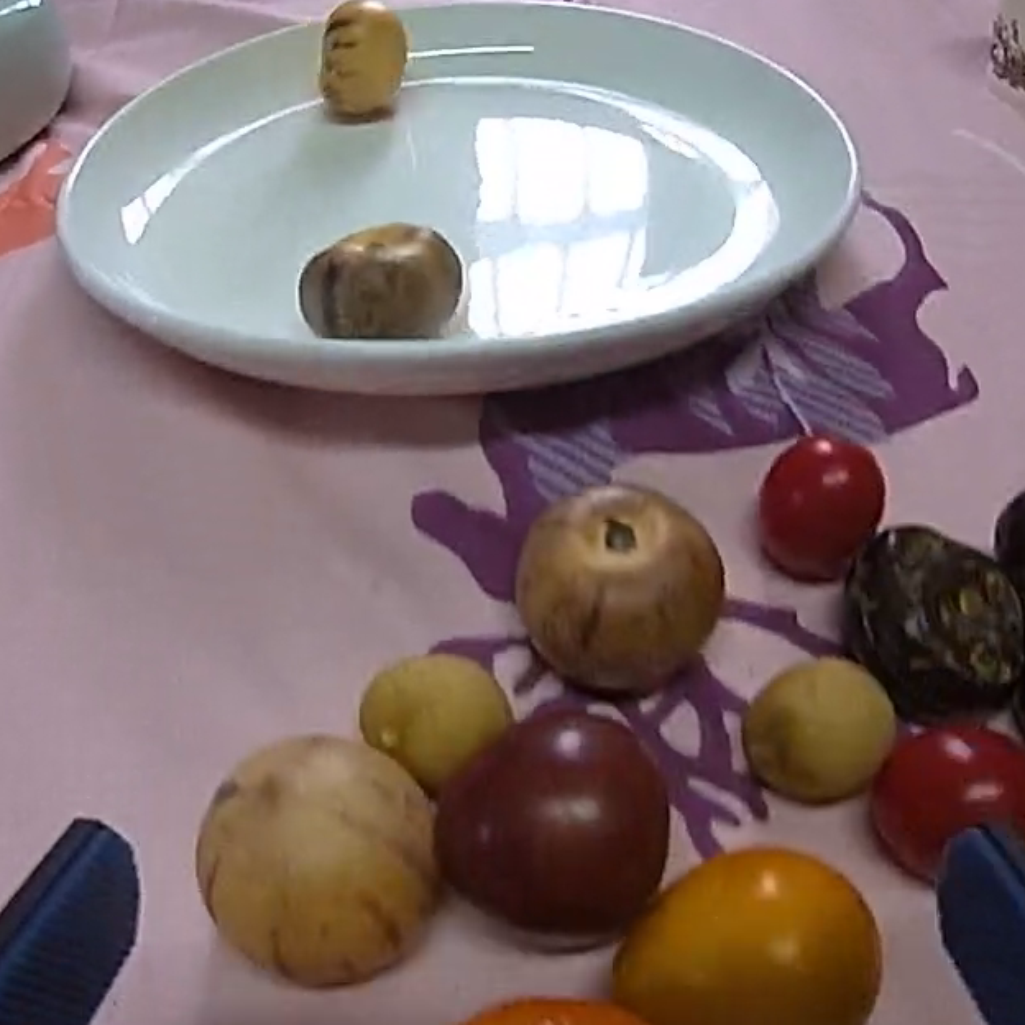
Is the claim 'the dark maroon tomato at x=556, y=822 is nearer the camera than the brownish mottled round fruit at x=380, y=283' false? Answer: No.
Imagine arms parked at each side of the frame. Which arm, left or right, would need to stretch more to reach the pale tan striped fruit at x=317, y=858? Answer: Right.
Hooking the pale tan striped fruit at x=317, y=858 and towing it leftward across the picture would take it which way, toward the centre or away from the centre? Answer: Away from the centre.
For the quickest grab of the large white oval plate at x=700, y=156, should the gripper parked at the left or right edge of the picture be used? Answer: Right.
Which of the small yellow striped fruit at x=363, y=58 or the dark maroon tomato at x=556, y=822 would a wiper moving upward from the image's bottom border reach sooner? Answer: The dark maroon tomato.
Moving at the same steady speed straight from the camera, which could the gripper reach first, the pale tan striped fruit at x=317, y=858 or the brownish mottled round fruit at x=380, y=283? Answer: The pale tan striped fruit.
